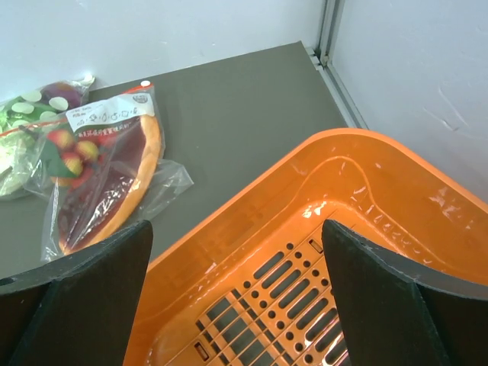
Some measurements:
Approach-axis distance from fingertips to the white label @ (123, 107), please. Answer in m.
0.316
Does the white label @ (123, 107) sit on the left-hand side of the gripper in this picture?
Yes.
